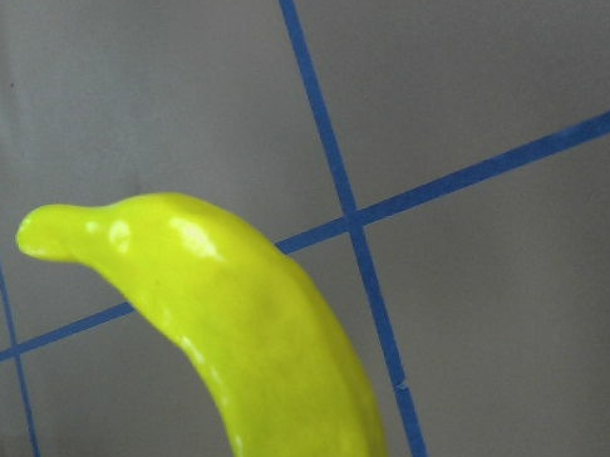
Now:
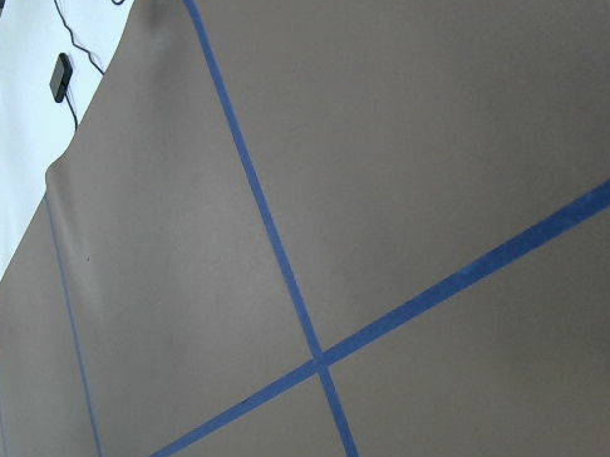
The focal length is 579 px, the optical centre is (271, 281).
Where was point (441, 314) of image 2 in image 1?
[523, 176]
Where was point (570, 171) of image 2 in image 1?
out of view
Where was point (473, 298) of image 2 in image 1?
[568, 161]
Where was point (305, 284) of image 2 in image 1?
[347, 134]
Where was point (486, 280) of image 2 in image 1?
[587, 144]
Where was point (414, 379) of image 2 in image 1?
[475, 243]
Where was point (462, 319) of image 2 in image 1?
[549, 183]
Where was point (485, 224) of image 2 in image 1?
[599, 84]
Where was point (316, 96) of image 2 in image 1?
out of view
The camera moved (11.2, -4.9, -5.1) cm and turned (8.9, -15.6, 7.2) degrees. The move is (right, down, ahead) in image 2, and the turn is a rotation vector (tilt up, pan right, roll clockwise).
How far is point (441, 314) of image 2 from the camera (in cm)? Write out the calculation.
Same point in image 1: (523, 176)
Lens distortion: small
Without the rotation = (523, 176) rotated by (-8.9, 15.6, -7.2) degrees = (720, 211)
Parallax in x = 720 - 441 = 279 px
Pixels from centre = 720 - 271 = 449 px
Depth = (focal length × move right - pixels from centre × move ahead) / parallax = (579 × 11.2 - 449 × (-5.1)) / 279 = (6484.8 - (-2289.9)) / 279 = 8774.7 / 279 = 31.5 cm
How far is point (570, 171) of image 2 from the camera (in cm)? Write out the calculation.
Same point in image 1: out of view, so can't triangulate
Depth by eye ≈ 25.8 cm
